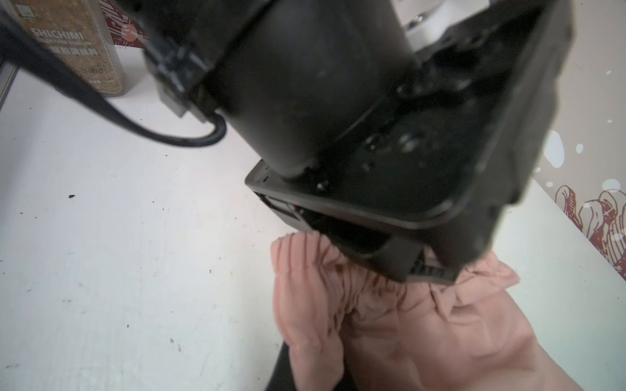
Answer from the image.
| the surface at <551, 258> observed depth | 304 mm |
| the surface at <136, 329>-the surface at <325, 292> closer to camera | The surface at <325, 292> |
| nearest to cam (the surface at <124, 185>|the surface at <181, 367>) | The surface at <181, 367> |
| point-to-point distance the surface at <325, 292>–the surface at <136, 329> | 141 mm |
| depth reading for the surface at <195, 360> | 138 mm |
| distance camera to the surface at <316, 265> | 72 mm |
| distance the surface at <181, 367> to the surface at <316, 265> | 129 mm |
